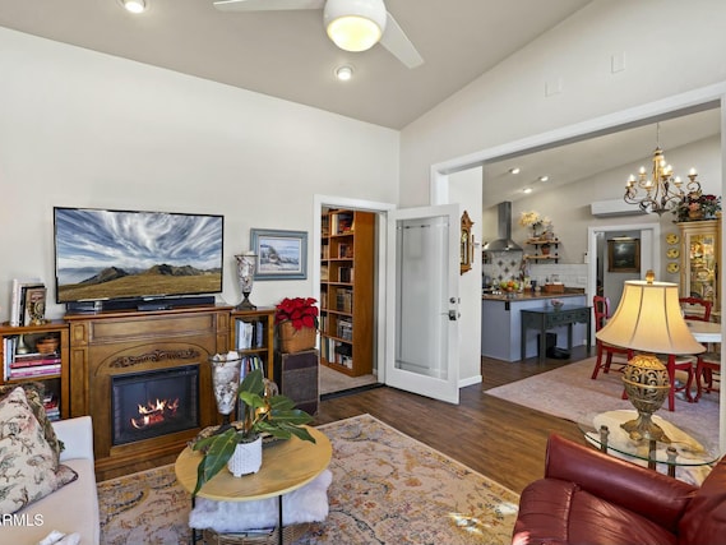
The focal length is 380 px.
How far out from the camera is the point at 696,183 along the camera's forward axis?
218 inches

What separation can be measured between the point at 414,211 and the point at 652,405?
285 cm

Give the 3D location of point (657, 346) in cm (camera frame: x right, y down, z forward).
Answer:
(138, 35, 179)

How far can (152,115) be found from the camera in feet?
10.2

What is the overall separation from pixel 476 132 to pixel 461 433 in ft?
9.21

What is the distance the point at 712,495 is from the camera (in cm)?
128

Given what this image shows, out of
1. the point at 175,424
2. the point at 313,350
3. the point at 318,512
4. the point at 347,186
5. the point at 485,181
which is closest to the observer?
the point at 318,512

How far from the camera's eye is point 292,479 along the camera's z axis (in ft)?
5.43

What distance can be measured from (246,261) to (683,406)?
4.55 metres

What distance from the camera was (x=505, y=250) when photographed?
7792 millimetres

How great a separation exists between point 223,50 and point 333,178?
1.57 metres

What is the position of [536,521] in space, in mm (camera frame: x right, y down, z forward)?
(631, 906, 1393)

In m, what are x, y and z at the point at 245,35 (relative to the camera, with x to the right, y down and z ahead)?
(-0.89, -1.79, 2.87)

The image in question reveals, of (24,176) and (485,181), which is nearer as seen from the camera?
(24,176)

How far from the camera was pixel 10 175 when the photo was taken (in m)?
2.62

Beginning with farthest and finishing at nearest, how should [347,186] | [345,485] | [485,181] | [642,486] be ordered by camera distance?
[485,181] → [347,186] → [345,485] → [642,486]

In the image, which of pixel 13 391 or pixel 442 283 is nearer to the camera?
pixel 13 391

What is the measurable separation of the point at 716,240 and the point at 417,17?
5.92m

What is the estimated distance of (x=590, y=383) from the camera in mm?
4615

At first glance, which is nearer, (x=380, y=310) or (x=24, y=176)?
(x=24, y=176)

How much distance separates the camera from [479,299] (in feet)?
15.6

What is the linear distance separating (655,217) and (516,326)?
3.32 meters

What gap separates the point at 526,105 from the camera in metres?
3.33
